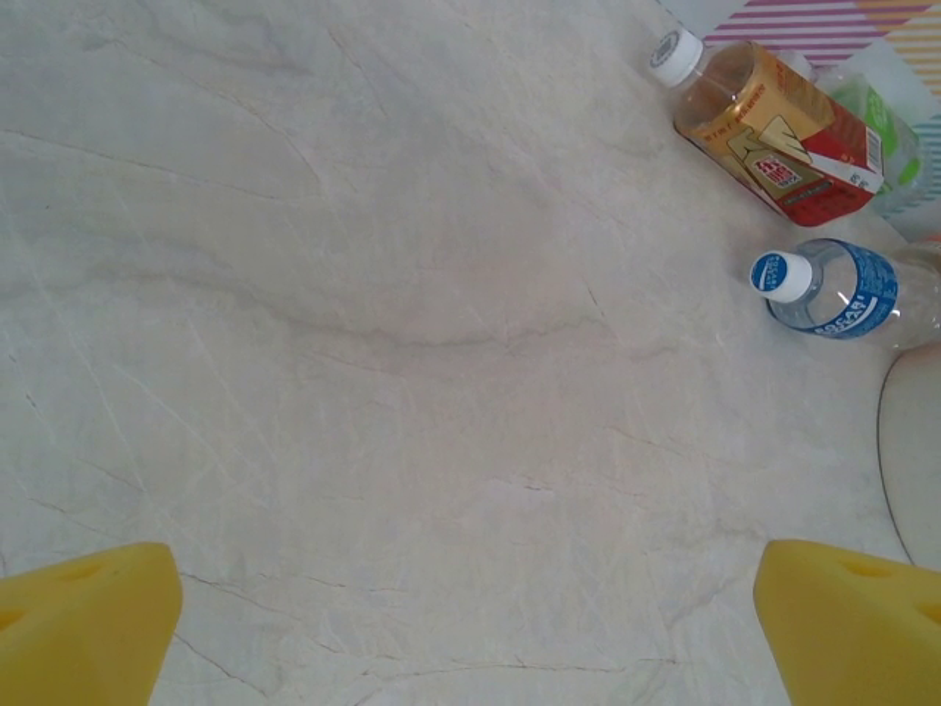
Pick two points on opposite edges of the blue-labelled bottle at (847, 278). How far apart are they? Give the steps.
Physical size ≈ 6.2 cm
Edge pixels: (842, 338), (850, 245)
Apparent size = sqrt((850 - 842)^2 + (338 - 245)^2) = 93 px
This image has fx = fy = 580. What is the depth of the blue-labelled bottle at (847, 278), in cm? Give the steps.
Depth = focal length * physical size / apparent size = 580 * 6.2 / 93 = 38.7 cm
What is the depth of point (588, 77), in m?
0.367
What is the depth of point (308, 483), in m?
0.233
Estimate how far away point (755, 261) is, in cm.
41.2
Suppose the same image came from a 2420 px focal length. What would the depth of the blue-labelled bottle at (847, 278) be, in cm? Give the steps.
Depth = focal length * physical size / apparent size = 2420 * 6.2 / 93 = 161.3 cm
